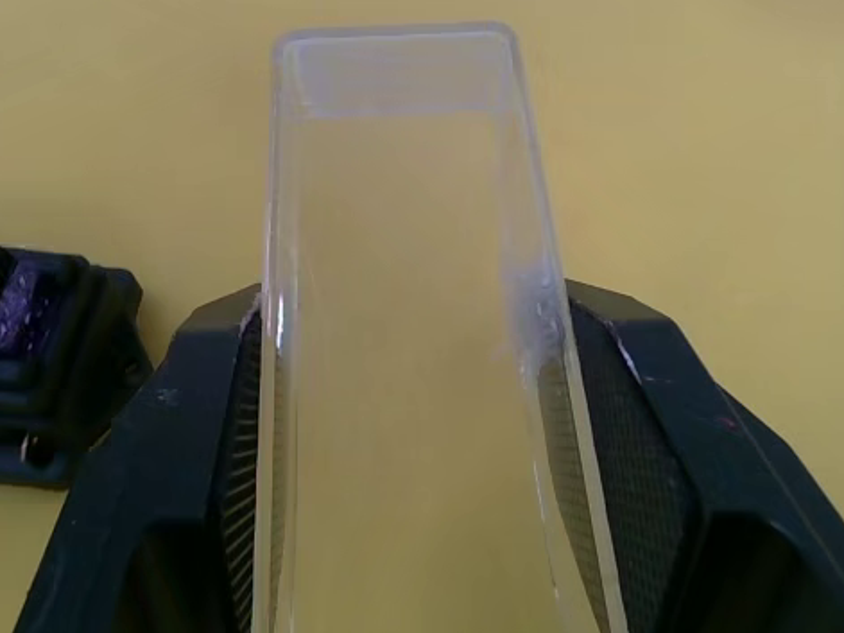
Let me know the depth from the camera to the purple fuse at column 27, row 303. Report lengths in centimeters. 13.6cm, roughly.
